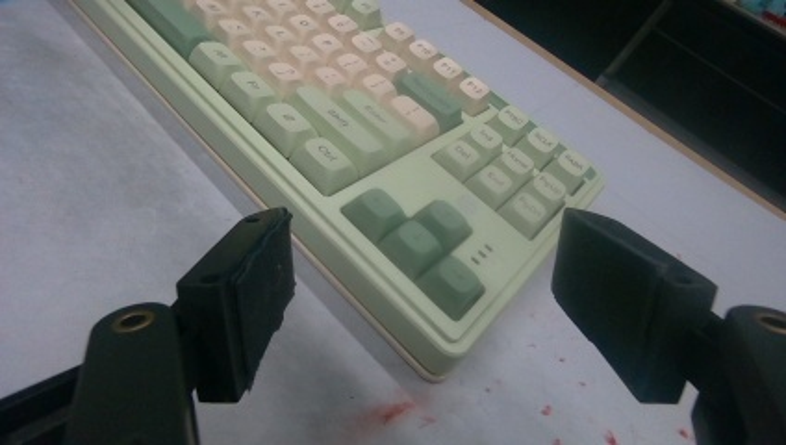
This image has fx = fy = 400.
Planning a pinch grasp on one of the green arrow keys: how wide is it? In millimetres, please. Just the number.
16

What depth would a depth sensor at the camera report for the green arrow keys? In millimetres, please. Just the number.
140

